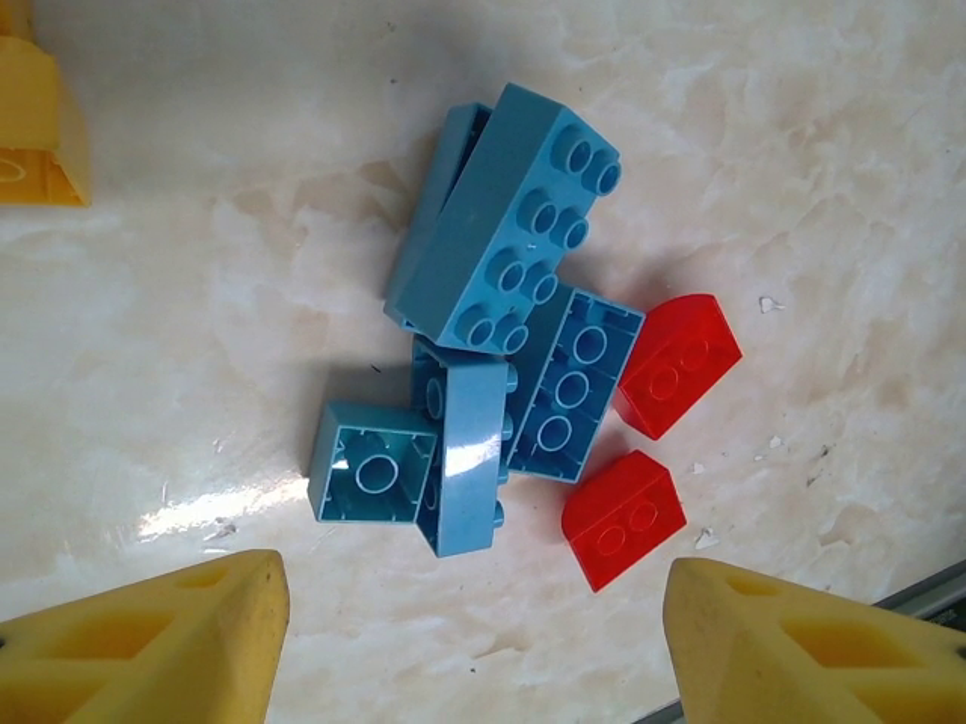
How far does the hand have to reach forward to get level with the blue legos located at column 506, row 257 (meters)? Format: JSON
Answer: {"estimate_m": 0.073}
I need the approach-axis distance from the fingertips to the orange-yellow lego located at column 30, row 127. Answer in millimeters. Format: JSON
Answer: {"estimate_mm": 51}
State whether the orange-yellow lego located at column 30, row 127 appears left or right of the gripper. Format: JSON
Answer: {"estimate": "left"}
